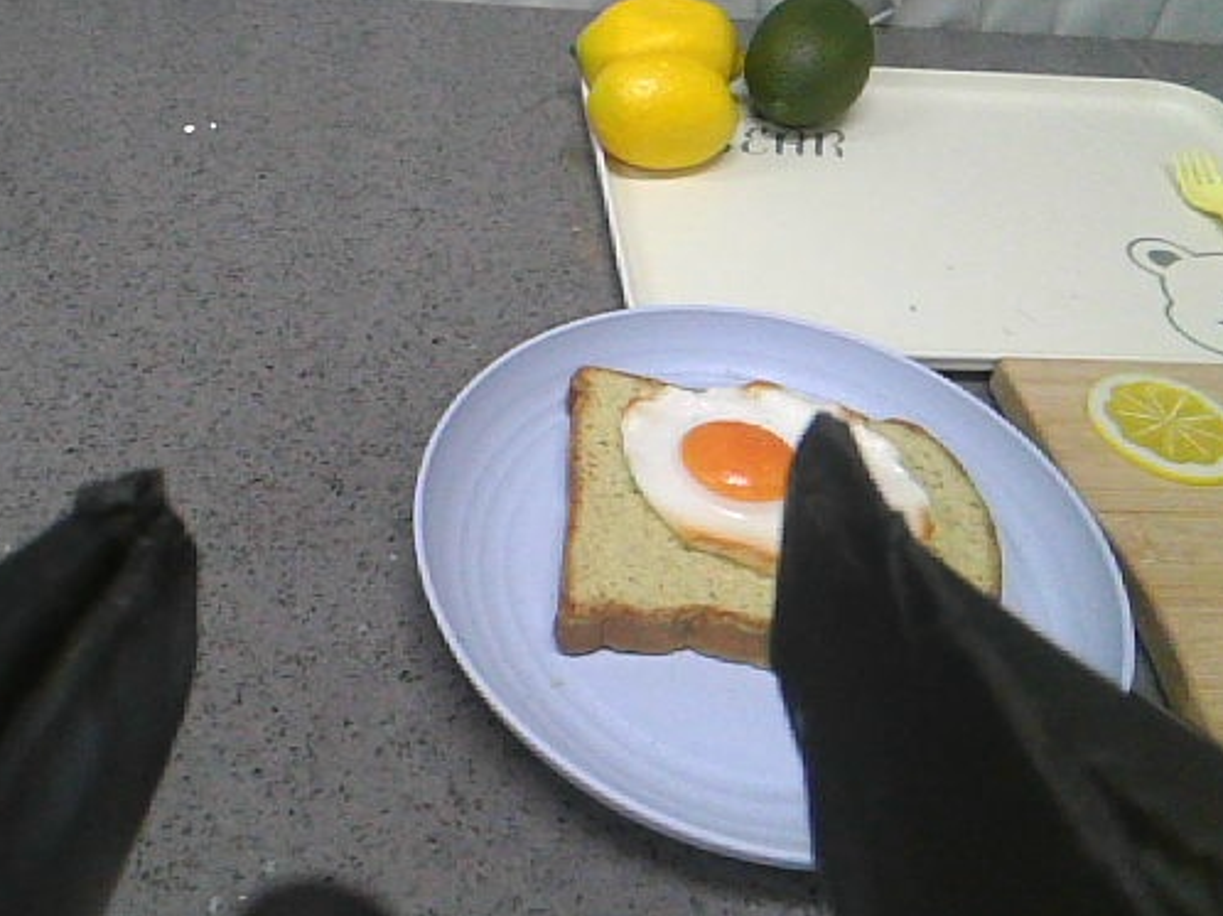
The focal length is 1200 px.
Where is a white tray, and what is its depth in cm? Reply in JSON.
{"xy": [983, 219], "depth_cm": 60.1}
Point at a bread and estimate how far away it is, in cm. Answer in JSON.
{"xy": [639, 593], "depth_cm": 37.1}
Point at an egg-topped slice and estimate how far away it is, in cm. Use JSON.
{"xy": [710, 453], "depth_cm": 40.6}
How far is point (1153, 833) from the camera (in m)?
0.066
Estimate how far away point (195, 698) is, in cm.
35.7
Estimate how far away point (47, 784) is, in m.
0.081
